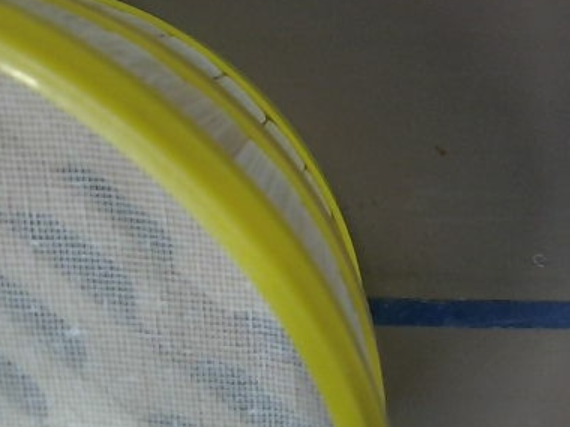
Q1. How far is pixel <491, 319> to pixel <177, 56>, in centimetres? Round it.
A1. Approximately 14 cm

Q2. Give an estimate of the distance between pixel <276, 144> and pixel <312, 264>. Measure in centimetres. Round it.
A2. Approximately 4 cm

Q3. What is the Euclidean distance between pixel <437, 271> and pixel <269, 366>, in centimetres? Round it.
A3. Approximately 10 cm

Q4. Looking at this photo, what's the depth of pixel <491, 319>, in centimetres? Round it.
A4. Approximately 23 cm

Q5. Pick the farther one: pixel <437, 271> or pixel <177, 56>.
A5. Pixel <437, 271>

